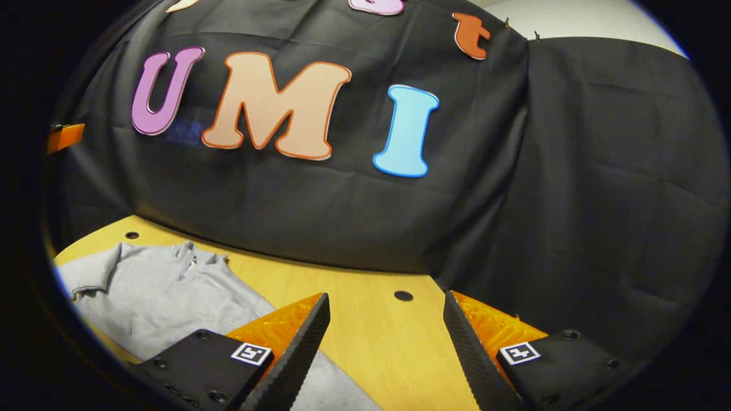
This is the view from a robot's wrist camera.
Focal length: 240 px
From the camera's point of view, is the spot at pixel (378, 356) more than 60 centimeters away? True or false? false
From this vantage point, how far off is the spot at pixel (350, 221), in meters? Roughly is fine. 0.63 meters
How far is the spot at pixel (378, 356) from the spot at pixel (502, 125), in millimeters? 844 millimeters
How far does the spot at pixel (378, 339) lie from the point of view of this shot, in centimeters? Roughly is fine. 38 centimeters
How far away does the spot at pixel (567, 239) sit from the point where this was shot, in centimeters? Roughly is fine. 50 centimeters
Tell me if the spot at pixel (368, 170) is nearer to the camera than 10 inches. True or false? false
